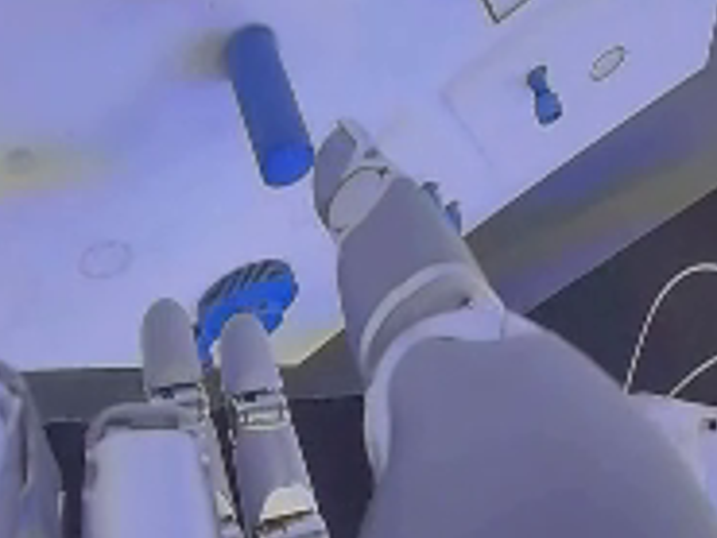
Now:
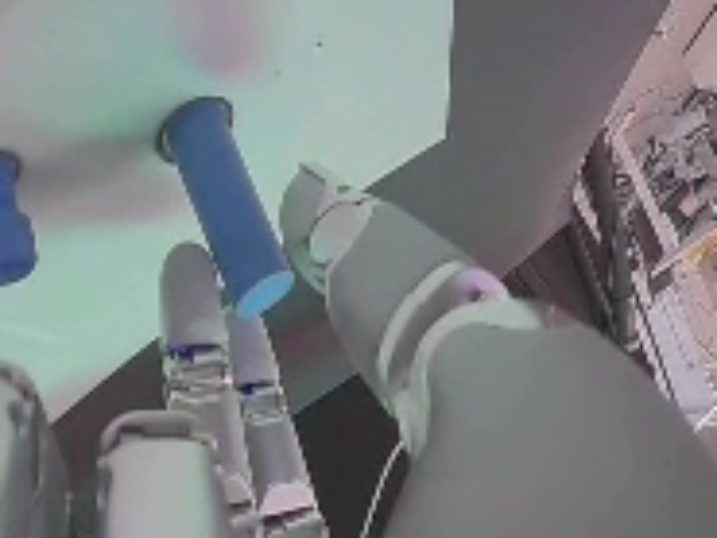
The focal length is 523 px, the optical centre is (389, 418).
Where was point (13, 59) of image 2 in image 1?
[556, 26]
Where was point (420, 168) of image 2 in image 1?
[689, 86]
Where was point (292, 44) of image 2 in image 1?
[647, 22]
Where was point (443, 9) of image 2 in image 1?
out of view
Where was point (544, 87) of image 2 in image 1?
out of view
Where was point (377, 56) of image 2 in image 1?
[680, 24]
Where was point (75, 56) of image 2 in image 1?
[575, 27]
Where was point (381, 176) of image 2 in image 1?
[668, 91]
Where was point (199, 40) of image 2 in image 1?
[616, 22]
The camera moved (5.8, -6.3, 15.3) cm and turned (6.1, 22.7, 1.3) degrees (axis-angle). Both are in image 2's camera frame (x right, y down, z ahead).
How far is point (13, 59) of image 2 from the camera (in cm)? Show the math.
In image 1: (556, 26)
Lens distortion: too large to triangulate
Depth ≈ 7.6 cm
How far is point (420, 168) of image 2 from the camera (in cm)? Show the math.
In image 1: (689, 86)
Lens distortion: too large to triangulate
Depth ≈ 24.3 cm
